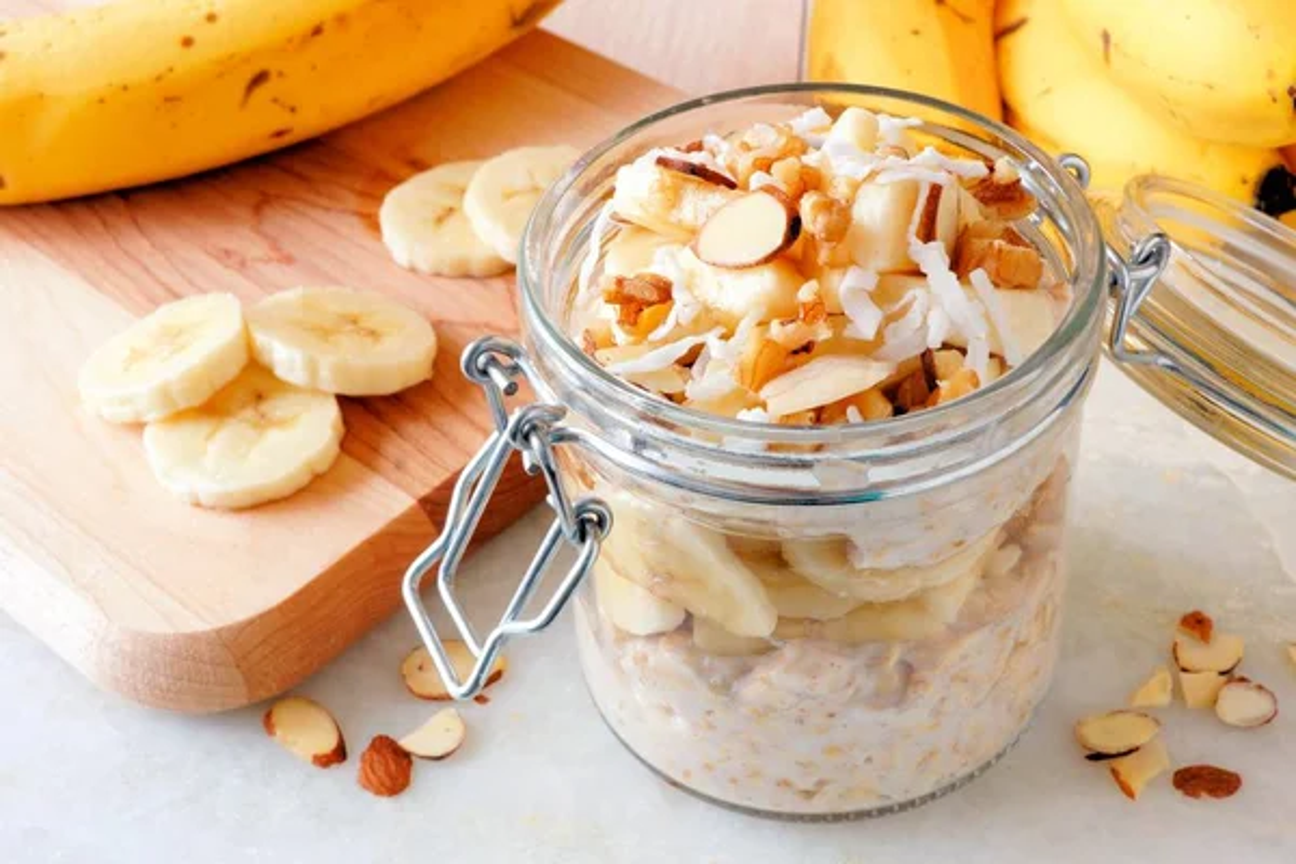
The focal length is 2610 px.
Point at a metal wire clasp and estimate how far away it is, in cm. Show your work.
Position in the image: (471, 506)
Endpoints: (471, 696), (523, 351)
Size in pixels = √((523 - 471)² + (696 - 351)²) = 349 px
Real size ≈ 5.6 cm
Distance = focal length × real size / size in pixels = 2610 × 5.6 / 349 = 41.9 cm
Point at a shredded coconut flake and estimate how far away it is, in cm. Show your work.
Position in the image: (659, 355)
Endpoints: (610, 372), (722, 331)
Size in pixels = √((722 - 610)² + (372 - 331)²) = 119 px
Real size ≈ 1.9 cm
Distance = focal length × real size / size in pixels = 2610 × 1.9 / 119 = 41.7 cm
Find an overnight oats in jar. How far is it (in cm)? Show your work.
Position in the image: (808, 435)
Endpoints: (808, 85), (808, 817)
Size in pixels = 817 - 85 = 732 px
Real size ≈ 11.8 cm
Distance = focal length × real size / size in pixels = 2610 × 11.8 / 732 = 42.1 cm
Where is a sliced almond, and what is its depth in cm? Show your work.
Position in the image: (430, 677)
Endpoints: (400, 675), (506, 662)
Size in pixels = √((506 - 400)² + (675 - 662)²) = 107 px
Real size ≈ 2.0 cm
Distance = focal length × real size / size in pixels = 2610 × 2.0 / 107 = 48.8 cm
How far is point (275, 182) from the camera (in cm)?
60.2
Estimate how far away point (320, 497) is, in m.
0.505
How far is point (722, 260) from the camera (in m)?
0.411
